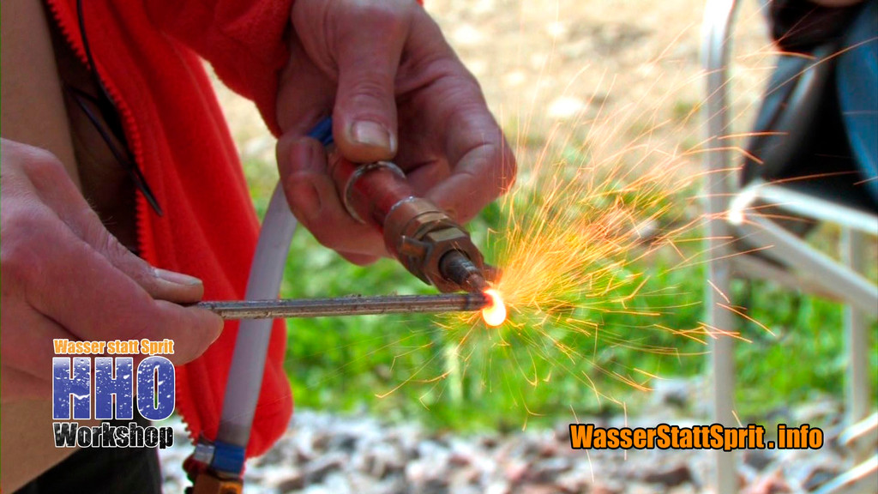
which farther the clear rubber hose vs the point at (113, 325): The clear rubber hose.
the steel rod distance to camera: 42 cm.
range to the brass torch nozzle: 46 cm.
camera depth of the point at (303, 72): 55 cm.
camera depth of the point at (269, 0): 52 cm.
depth of the point at (235, 21): 52 cm.
